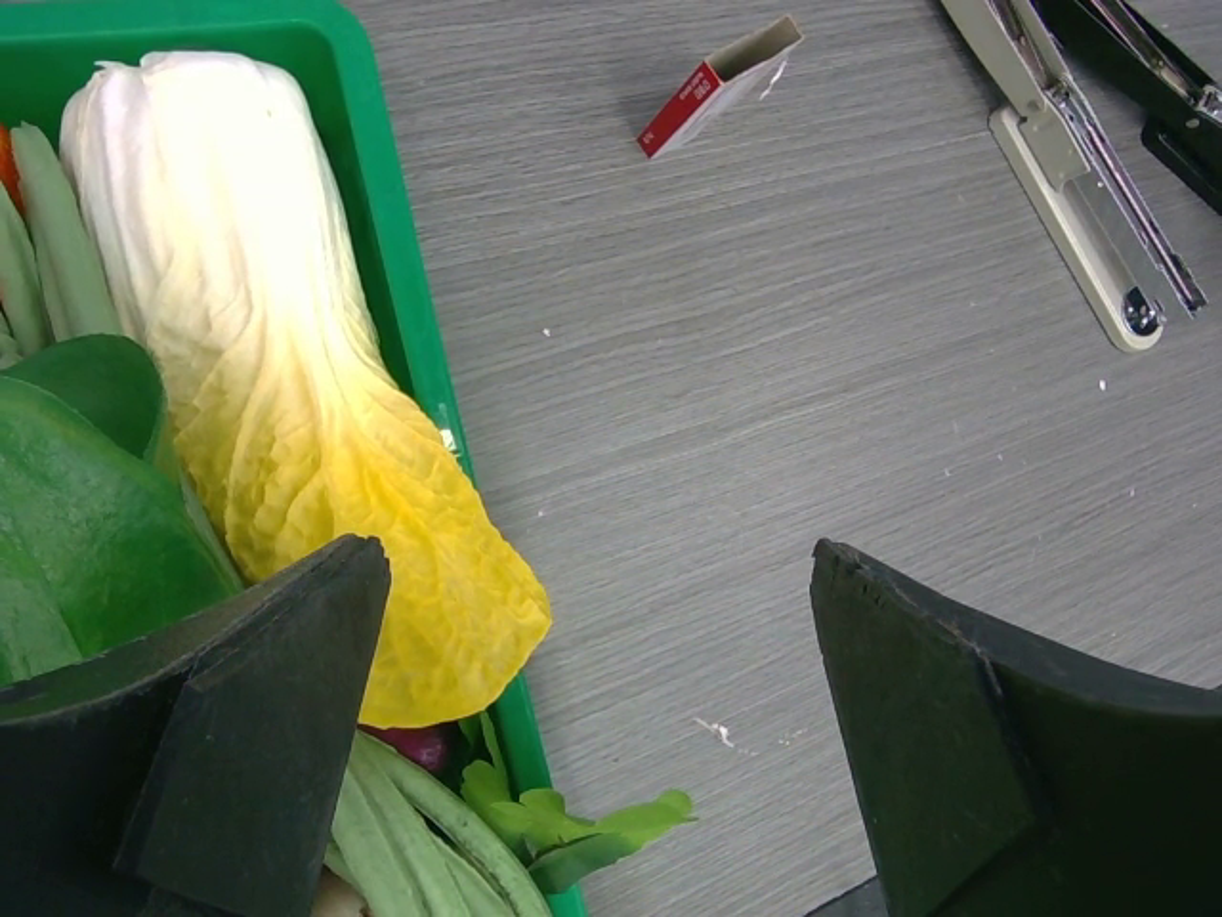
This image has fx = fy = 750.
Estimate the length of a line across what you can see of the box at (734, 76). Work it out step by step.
Real size ≈ 7.3 cm
Opposite edges: (639, 133), (800, 38)
Size in the image = √((800 − 639)² + (133 − 38)²) = 187 px
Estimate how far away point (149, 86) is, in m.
0.199
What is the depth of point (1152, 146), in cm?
40.9
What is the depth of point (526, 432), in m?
0.303
